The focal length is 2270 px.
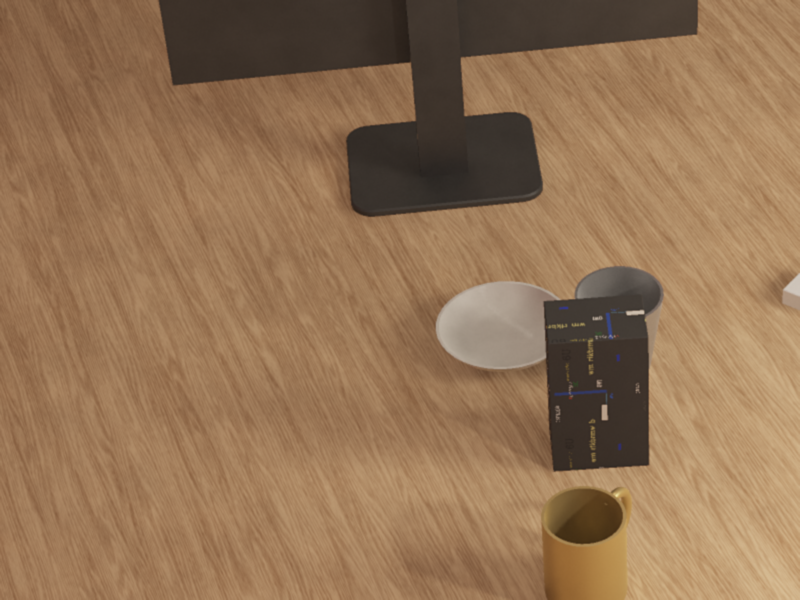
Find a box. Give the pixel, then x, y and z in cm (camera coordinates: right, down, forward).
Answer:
(597, 382), at (18.8, 7.8, 215.4)

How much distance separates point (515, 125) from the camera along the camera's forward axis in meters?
2.668

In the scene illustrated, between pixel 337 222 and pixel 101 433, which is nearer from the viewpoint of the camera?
pixel 101 433

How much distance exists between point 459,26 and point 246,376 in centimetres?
46.5

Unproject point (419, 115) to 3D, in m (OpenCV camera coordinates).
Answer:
(0.022, -0.207, 2.548)

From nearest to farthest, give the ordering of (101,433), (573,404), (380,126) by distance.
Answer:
(573,404) → (101,433) → (380,126)

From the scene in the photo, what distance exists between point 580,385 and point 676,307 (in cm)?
28.9

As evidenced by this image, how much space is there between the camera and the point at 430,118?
2.551 m

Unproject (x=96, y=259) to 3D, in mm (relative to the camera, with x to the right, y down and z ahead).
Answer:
(-341, -45, 2546)

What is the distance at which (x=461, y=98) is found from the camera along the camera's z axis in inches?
99.87

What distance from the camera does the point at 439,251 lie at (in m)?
2.511

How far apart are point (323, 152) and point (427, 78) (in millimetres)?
209

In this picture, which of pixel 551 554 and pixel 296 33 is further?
pixel 296 33

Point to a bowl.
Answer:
(496, 326)

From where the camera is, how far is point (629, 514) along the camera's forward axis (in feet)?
6.951

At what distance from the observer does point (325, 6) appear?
2.480 meters

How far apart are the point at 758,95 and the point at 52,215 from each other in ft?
2.769

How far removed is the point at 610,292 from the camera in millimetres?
2333

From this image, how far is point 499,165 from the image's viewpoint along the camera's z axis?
2609 millimetres
